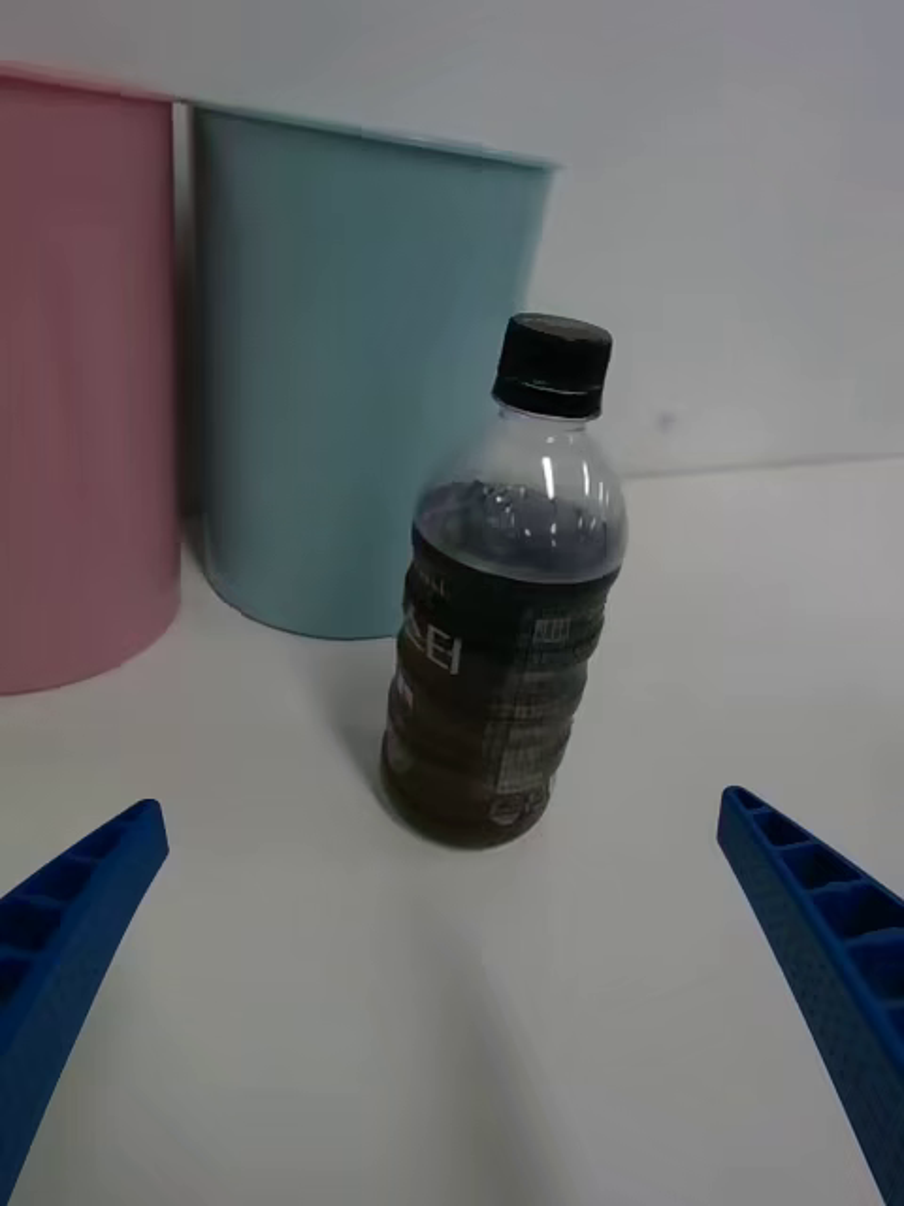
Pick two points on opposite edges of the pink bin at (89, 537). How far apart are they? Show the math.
Real size ~ 21.9 cm
Edge pixels: (89, 85), (89, 675)
Size in pixels = 675 - 85 = 590 px
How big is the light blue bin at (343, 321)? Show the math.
Real size ~ 21.8 cm
Edge pixels: (290, 629), (373, 137)
Size in pixels = sqrt((373 - 290)**2 + (629 - 137)**2) = 499 px
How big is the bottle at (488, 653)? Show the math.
Real size ~ 18.3 cm
Edge pixels: (442, 839), (572, 320)
Size in pixels = sqrt((572 - 442)**2 + (839 - 320)**2) = 535 px
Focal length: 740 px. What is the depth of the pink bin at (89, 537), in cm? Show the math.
Depth = focal length * real size / size in pixels = 740 * 21.9 / 590 = 27.5 cm
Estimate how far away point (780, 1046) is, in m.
0.225
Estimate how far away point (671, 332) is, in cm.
57.1
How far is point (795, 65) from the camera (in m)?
0.491
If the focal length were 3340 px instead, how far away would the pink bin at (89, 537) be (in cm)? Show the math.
Depth = focal length * real size / size in pixels = 3340 * 21.9 / 590 = 124.0 cm
